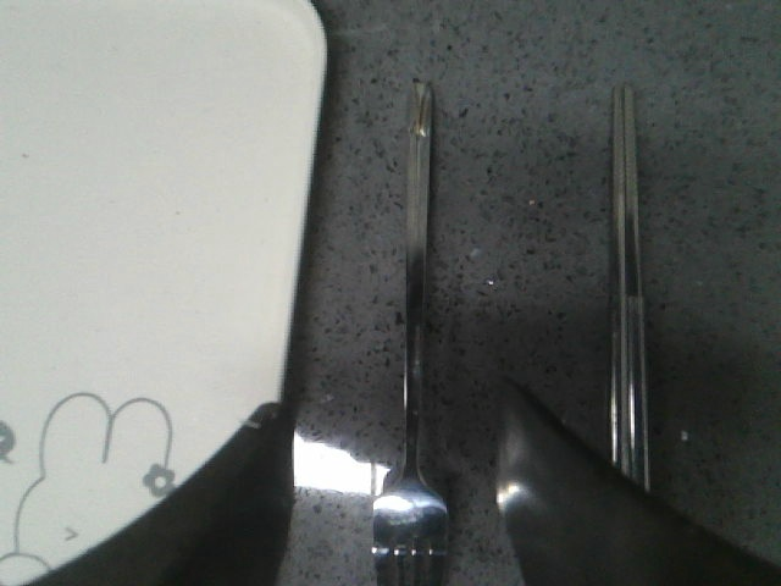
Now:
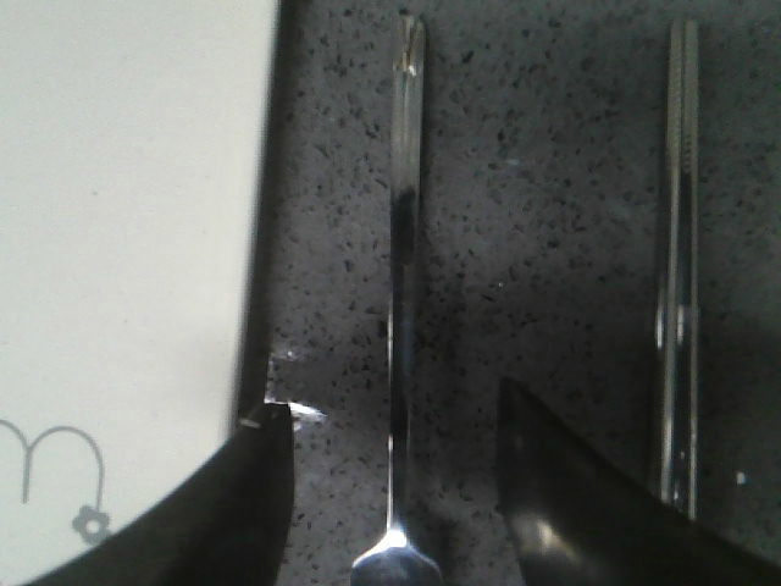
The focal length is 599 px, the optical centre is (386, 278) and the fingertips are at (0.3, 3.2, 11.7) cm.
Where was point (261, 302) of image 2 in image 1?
[304, 297]
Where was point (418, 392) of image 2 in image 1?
[427, 368]
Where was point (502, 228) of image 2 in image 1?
[491, 240]
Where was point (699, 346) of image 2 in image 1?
[646, 329]
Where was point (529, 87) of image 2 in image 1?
[509, 134]
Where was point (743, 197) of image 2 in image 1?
[674, 215]
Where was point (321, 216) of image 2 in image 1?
[352, 231]
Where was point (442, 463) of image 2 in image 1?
[446, 426]
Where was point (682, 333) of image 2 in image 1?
[632, 319]
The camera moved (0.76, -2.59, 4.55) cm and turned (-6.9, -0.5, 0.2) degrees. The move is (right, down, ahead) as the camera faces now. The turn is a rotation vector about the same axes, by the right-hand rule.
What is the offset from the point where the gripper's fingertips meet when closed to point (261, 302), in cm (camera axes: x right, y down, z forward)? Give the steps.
Match in image 1: (304, 297)
Lens distortion: small
Corrected for the turn = (304, 297) rotated by (6.9, 0.5, -0.2) degrees = (309, 225)
Parallax in y = 225 - 302 = -77 px
Pixels from centre = 225 - 278 = -53 px
Depth = (focal length × move down - pixels from centre × move ahead) / parallax = (599 × (-2.59) - (-53) × 4.55) / (-77) = (-1551.41 - (-241.15)) / (-77) = -1310.26 / (-77) = 17.0 cm
Right of the camera = (x - centre x) × depth / focal length = (261 - 386) × 17.0 / 599 = -3.5 cm
Down from the camera = (y - centre y) × depth / focal length = (302 - 278) × 17.0 / 599 = 0.7 cm
From the fingertips = (right, down, depth) - fingertips = (-3.5, 0.7, 17.0) - (0.3, 3.2, 11.7) = (-3.8, -2.5, 5.3) cm
Between the fingers? no
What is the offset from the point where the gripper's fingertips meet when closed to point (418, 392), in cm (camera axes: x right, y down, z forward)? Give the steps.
Match in image 1: (427, 368)
Lens distortion: small
Corrected for the turn = (427, 368) rotated by (6.9, 0.5, -0.2) degrees = (432, 295)
Parallax in y = 295 - 392 = -97 px
Pixels from centre = 295 - 278 = 17 px
Depth = (focal length × move down - pixels from centre × move ahead) / parallax = (599 × (-2.59) - 17 × 4.55) / (-97) = (-1551.41 - 77.35) / (-97) = -1628.76 / (-97) = 16.8 cm
Right of the camera = (x - centre x) × depth / focal length = (418 - 386) × 16.8 / 599 = 0.9 cm
Down from the camera = (y - centre y) × depth / focal length = (392 - 278) × 16.8 / 599 = 3.2 cm
From the fingertips = (right, down, depth) - fingertips = (0.9, 3.2, 16.8) - (0.3, 3.2, 11.7) = (0.6, 0.0, 5.1) cm
Between the fingers? no
